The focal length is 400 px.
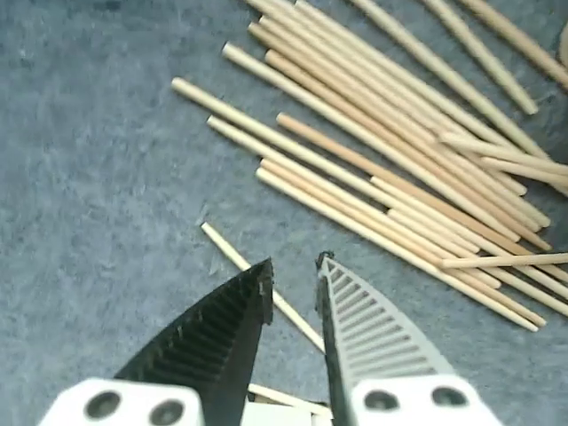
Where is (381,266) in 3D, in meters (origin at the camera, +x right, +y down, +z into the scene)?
(0.057, 0.031, 0.235)

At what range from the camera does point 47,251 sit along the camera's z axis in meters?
0.24

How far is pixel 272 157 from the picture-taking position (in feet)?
0.72

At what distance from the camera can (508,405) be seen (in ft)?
0.83

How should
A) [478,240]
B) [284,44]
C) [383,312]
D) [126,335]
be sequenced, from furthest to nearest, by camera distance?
[126,335], [478,240], [284,44], [383,312]

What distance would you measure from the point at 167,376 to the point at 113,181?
0.554 feet

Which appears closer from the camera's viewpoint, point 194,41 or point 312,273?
point 194,41

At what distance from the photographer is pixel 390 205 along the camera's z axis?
0.22 metres

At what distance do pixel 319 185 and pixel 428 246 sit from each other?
7.1 centimetres

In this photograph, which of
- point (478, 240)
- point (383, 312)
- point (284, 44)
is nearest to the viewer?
point (383, 312)

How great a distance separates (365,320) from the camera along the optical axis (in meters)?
0.10

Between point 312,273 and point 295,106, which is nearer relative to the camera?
point 295,106

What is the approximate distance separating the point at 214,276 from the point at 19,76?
152 millimetres

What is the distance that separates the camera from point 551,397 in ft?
0.83

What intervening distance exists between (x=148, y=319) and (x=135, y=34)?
0.16m

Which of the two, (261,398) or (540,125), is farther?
(261,398)

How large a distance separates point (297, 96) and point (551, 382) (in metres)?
0.23

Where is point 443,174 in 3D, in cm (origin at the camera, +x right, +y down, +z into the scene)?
(8.7, -2.1, 21.9)

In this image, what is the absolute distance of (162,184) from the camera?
226mm

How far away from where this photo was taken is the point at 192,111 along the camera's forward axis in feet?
0.71

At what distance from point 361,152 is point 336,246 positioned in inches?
2.18

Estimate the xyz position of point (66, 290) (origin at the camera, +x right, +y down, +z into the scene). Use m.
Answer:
(-0.131, 0.046, 0.243)

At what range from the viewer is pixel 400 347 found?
0.296 feet
